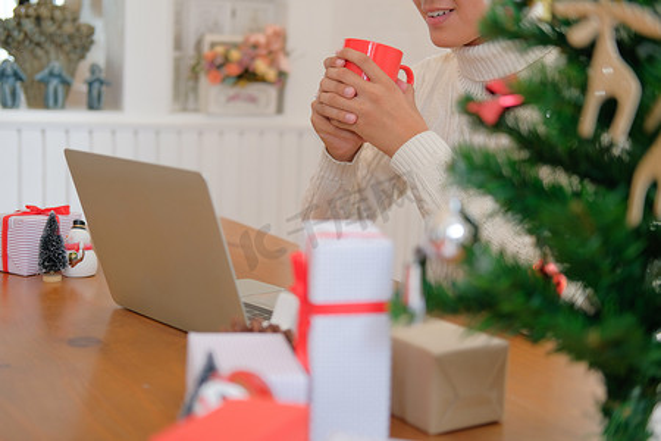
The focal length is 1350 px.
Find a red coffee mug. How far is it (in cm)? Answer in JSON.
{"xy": [379, 58], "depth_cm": 225.3}
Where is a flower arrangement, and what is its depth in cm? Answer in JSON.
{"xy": [247, 59], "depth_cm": 402.0}
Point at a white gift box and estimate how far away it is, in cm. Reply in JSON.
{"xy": [250, 359], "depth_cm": 144.7}
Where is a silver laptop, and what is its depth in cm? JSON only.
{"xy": [163, 243], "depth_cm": 182.0}
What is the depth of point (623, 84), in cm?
131.5
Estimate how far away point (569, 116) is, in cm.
135.5
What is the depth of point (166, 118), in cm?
403.4
